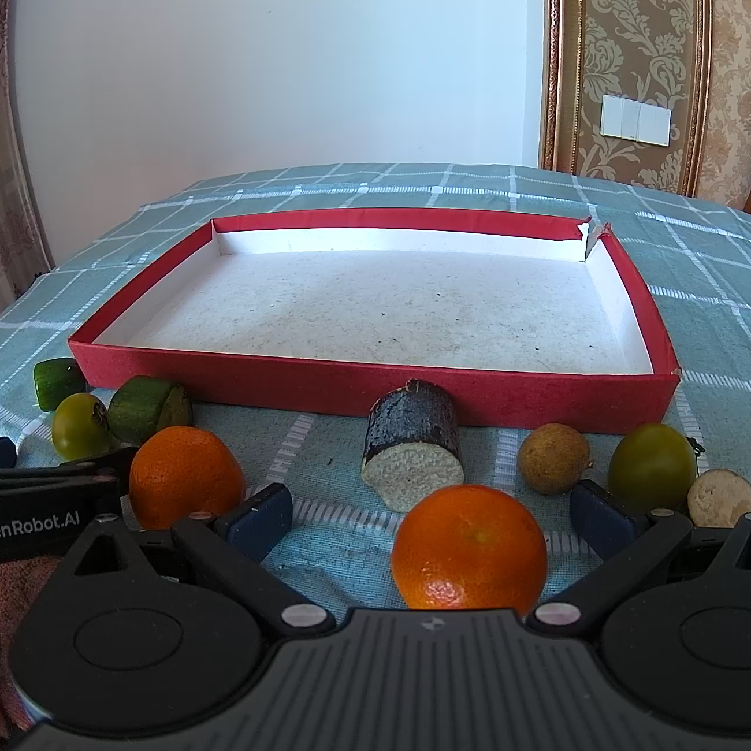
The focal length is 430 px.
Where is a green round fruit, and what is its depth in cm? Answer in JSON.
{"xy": [653, 465], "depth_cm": 13.4}
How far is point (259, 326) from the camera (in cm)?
24.2
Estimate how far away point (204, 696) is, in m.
0.04
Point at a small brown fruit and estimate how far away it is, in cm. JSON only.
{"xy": [553, 457], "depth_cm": 14.6}
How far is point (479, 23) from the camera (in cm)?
62.9
